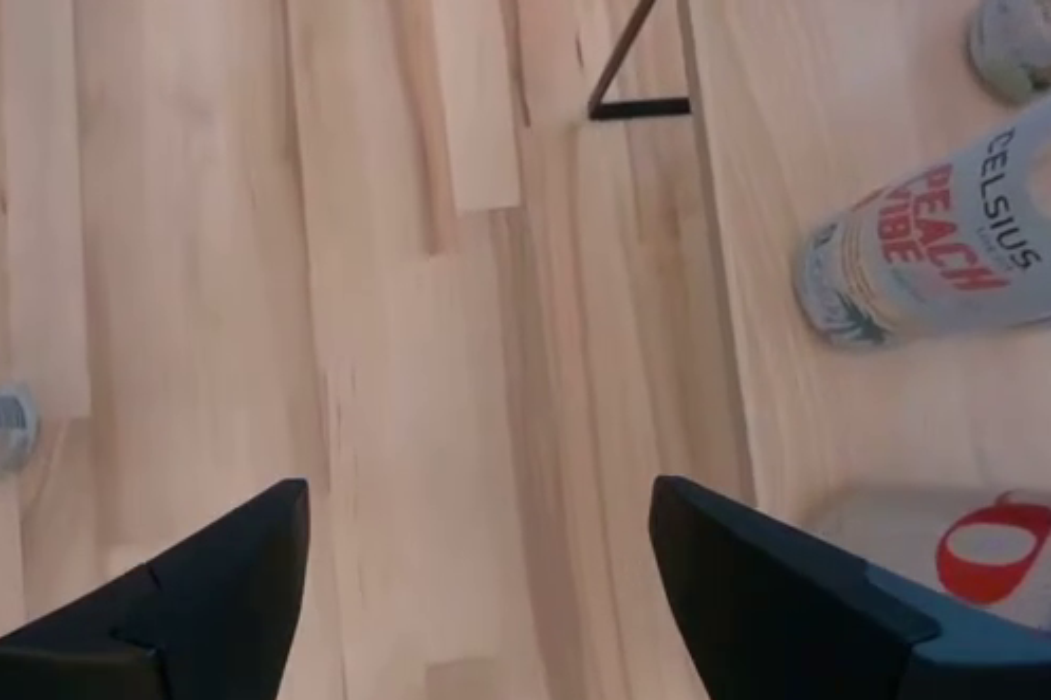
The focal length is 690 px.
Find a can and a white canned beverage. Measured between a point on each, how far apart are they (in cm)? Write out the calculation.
Can: pixel (1001, 548), depth ≈ 17.8 cm
White canned beverage: pixel (963, 252), depth ≈ 19.2 cm
Gap across the image ≈ 8.0 cm
Depth gap = 19.2 - 17.8 = 1.4 cm
Distance = sqrt(gap across the image^2 + depth gap^2) = sqrt(8.0^2 + 1.4^2) = 8.1 cm
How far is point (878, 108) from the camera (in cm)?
28.4
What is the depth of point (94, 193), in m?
0.43
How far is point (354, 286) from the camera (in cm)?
42.4
